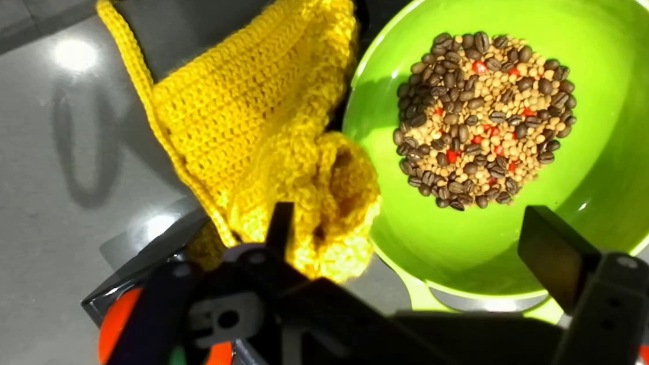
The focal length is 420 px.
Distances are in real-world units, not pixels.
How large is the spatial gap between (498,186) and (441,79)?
0.290 ft

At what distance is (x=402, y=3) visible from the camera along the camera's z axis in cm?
29.2

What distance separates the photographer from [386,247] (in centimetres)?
25.8

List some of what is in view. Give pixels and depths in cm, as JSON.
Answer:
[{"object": "mitt", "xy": [234, 111], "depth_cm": 30.3}, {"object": "bowl", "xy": [619, 94], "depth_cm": 25.5}]

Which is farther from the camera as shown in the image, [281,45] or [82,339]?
[82,339]

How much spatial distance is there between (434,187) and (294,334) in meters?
0.232

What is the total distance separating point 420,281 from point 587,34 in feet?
0.584

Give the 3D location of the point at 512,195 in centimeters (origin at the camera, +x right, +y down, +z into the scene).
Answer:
(13.6, 0.9, 30.3)

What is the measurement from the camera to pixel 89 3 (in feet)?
4.063

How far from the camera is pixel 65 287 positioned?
0.388m

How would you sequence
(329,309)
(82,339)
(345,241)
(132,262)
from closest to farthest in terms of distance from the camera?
(329,309) → (345,241) → (132,262) → (82,339)

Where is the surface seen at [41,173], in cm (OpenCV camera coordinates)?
(-23.7, -0.8, 35.9)

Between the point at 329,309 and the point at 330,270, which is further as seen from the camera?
the point at 330,270

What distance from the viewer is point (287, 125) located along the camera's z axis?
0.723 feet

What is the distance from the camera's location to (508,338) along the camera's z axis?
8.9 cm

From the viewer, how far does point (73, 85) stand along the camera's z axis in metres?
0.335

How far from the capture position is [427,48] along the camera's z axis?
0.279 metres

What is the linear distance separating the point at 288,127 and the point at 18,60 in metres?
0.259
